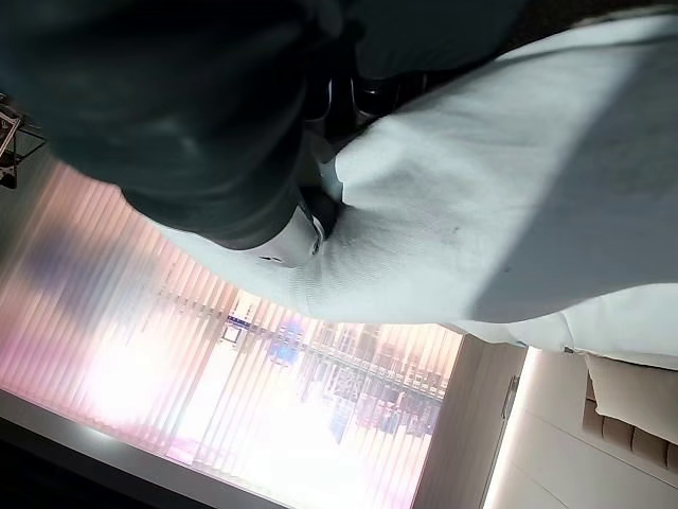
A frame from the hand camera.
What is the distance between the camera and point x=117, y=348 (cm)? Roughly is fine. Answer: It's about 172 cm away.
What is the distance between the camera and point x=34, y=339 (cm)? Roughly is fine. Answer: It's about 172 cm away.
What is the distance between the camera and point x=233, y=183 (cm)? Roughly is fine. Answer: It's about 9 cm away.
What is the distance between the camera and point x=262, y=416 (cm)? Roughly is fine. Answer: It's about 170 cm away.
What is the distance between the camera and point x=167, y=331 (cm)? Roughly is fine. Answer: It's about 175 cm away.
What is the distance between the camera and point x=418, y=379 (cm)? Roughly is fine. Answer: It's about 176 cm away.
